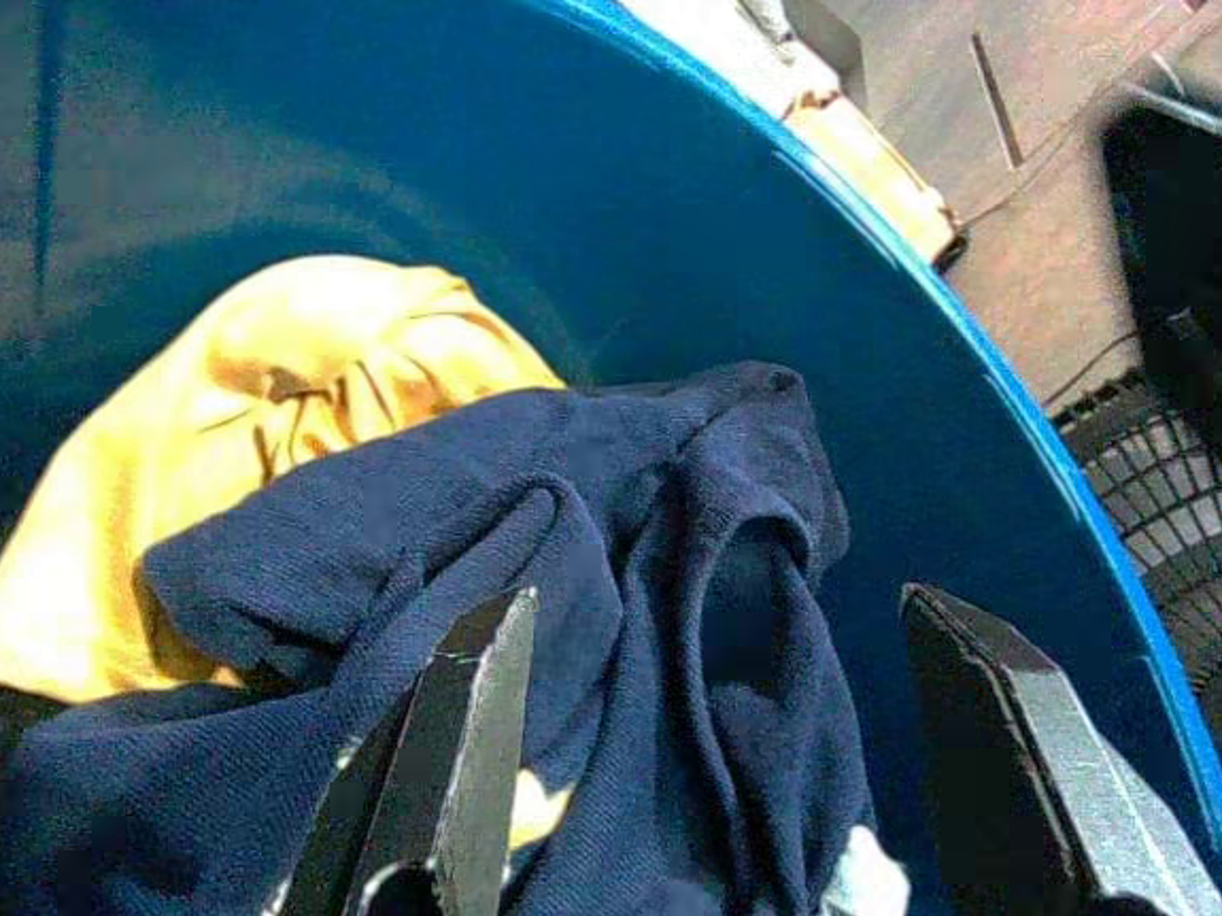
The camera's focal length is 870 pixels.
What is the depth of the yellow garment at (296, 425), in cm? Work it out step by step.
True span ≈ 14.6 cm
Endpoints: (13, 685), (457, 279)
Apparent span = √((457 − 13)² + (685 − 279)²) = 602 px
Depth = focal length × true span ÷ apparent span = 870 × 14.6 ÷ 602 = 21.1 cm
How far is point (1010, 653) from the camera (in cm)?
9.0
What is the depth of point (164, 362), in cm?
19.8
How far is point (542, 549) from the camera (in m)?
0.189
